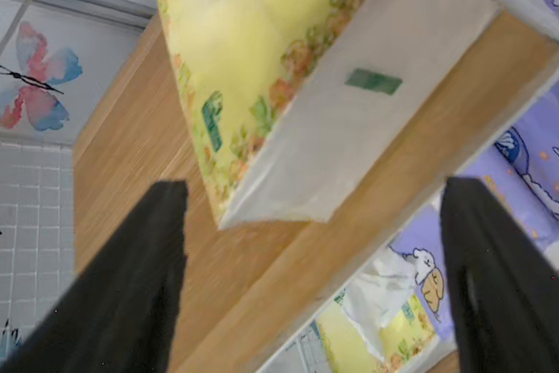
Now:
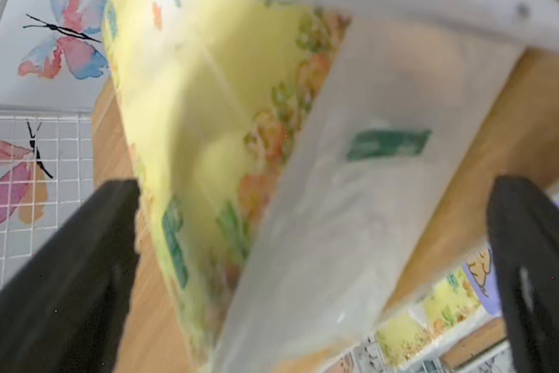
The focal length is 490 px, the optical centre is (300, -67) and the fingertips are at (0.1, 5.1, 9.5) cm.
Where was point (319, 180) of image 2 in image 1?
[327, 94]
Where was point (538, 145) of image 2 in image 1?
[476, 98]
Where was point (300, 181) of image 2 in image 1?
[315, 91]
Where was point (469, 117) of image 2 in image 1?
[429, 78]
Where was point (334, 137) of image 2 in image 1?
[342, 67]
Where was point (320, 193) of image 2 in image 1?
[325, 103]
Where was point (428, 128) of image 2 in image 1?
[401, 78]
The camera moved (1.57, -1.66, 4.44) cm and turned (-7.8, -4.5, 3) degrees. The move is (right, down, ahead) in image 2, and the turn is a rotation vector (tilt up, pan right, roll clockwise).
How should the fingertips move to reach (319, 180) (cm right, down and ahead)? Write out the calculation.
In image 1: (327, 94)
Lens distortion: small
With the camera's turn undone = (327, 94) rotated by (7.8, 4.5, -3) degrees = (371, 21)
Shift in y = 21 − 180 = -159 px
Pixels from centre = 21 − (-67) = 88 px
Depth = (focal length × move down − pixels from centre × move ahead) ÷ shift = (490 × (-1.66) − 88 × 4.44) ÷ (-159) = (-813.4 − 390.72) ÷ (-159) = -1204.12 ÷ (-159) = 7.6 cm
Right of the camera ≈ 0.3 cm
Down from the camera ≈ 3.5 cm
From the fingertips = (right, down, depth) − fingertips = (0.3, 3.5, 7.6) − (0.1, 5.1, 9.5) = (0.2, -1.6, -1.9) cm
Between the fingers? no
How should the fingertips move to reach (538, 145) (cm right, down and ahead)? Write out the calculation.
In image 1: (476, 98)
Lens distortion: small
With the camera's turn undone = (476, 98) rotated by (7.8, 4.5, -3) degrees = (521, 20)
Shift in y = 20 − 145 = -125 px
Pixels from centre = 20 − (-67) = 87 px
Depth = (focal length × move down − pixels from centre × move ahead) ÷ shift = (490 × (-1.66) − 87 × 4.44) ÷ (-125) = (-813.4 − 386.28) ÷ (-125) = -1199.68 ÷ (-125) = 9.6 cm
Right of the camera ≈ 4.7 cm
Down from the camera ≈ 3.9 cm
From the fingertips = (right, down, depth) − fingertips = (4.7, 3.9, 9.6) − (0.1, 5.1, 9.5) = (4.6, -1.2, 0.1) cm
Between the fingers? maybe
